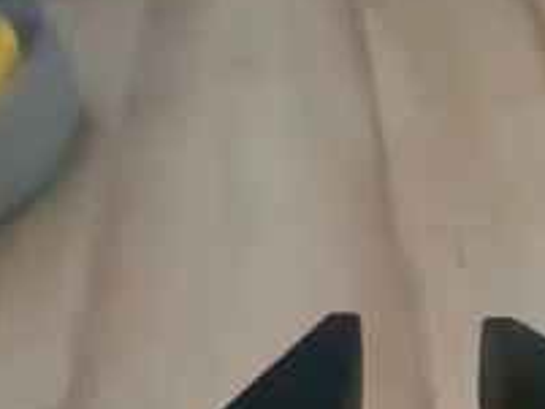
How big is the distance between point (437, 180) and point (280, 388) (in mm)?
265

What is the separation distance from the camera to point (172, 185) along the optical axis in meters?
0.414

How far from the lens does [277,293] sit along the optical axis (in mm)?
332

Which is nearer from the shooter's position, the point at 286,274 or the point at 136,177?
the point at 286,274

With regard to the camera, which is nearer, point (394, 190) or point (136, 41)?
point (394, 190)

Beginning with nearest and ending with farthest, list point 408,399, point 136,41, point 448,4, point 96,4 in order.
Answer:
point 408,399, point 448,4, point 136,41, point 96,4

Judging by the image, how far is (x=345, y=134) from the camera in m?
0.383

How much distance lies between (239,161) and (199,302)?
0.267ft

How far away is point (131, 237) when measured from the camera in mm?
400

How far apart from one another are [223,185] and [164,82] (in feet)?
0.378

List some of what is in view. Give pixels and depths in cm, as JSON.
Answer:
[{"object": "grey bowl", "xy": [4, 158], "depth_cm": 43.2}]

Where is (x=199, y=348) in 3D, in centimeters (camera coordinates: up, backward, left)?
(-5.3, -33.1, 2.6)

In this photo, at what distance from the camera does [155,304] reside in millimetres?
359

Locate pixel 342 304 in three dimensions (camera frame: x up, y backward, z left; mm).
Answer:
(-36, -313, -26)

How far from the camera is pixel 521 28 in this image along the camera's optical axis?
38.1cm

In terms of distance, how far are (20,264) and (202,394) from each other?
0.148 metres

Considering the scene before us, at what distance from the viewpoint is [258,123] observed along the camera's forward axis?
420 mm

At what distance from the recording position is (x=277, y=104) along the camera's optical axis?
1.391 ft
